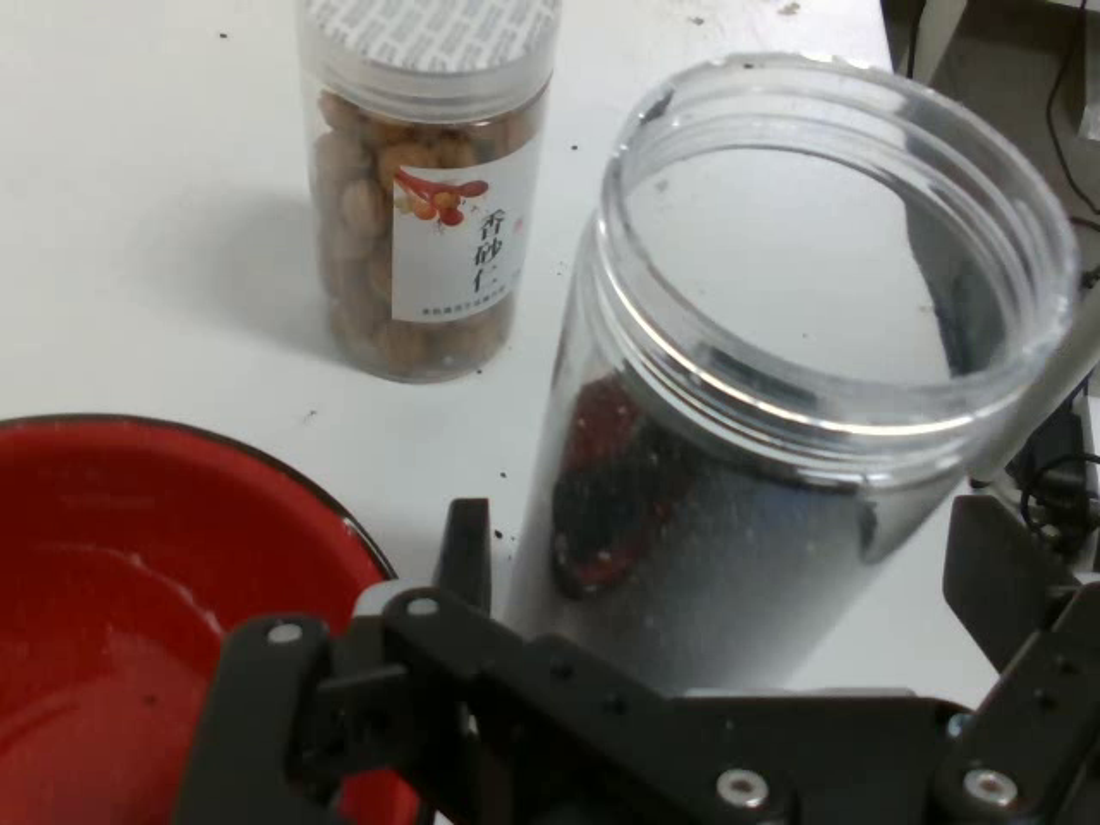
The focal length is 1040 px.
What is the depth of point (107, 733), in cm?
25.4
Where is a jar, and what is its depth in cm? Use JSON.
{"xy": [425, 93], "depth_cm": 23.9}
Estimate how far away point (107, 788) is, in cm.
24.8
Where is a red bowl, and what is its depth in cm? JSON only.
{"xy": [155, 533], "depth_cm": 24.9}
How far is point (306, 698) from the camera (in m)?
0.12
